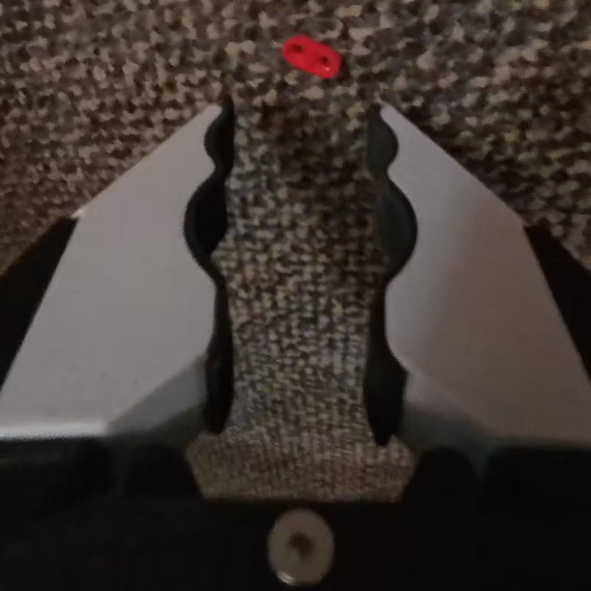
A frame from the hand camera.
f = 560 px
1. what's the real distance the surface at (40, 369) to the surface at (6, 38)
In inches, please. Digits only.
5.9
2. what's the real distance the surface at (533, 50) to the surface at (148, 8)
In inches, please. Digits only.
4.1
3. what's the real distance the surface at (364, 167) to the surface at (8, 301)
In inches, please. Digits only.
4.6
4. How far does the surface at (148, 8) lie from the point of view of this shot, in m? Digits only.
0.146
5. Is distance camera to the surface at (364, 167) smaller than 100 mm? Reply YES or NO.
NO
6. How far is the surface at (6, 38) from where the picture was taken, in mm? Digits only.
172
